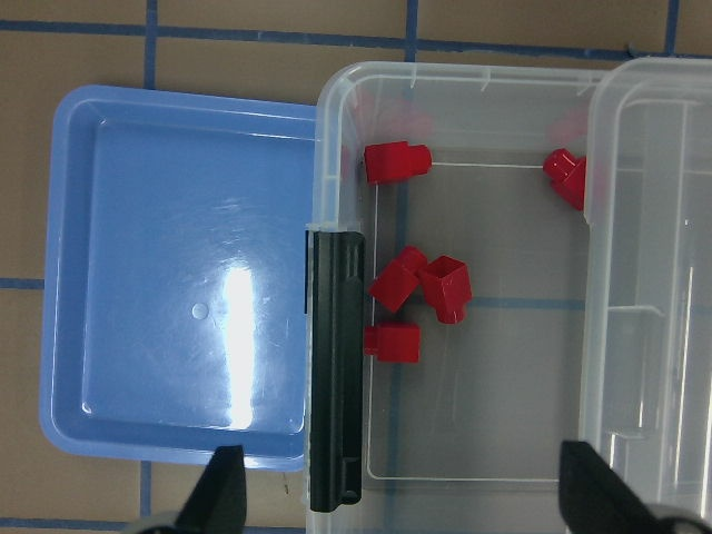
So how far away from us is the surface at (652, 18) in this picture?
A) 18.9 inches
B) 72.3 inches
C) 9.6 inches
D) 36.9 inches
A
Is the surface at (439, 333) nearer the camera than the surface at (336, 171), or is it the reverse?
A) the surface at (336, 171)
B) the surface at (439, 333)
A
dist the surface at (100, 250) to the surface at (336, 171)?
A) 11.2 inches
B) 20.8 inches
A
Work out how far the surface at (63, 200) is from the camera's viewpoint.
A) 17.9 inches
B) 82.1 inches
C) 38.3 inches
A
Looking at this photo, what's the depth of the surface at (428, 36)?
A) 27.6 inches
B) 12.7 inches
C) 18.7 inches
C
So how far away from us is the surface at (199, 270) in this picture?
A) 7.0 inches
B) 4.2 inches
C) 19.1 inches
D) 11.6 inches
C
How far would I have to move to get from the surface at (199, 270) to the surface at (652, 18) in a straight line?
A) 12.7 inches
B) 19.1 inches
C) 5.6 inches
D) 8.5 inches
B
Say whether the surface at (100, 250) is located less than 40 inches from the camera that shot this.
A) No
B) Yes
B
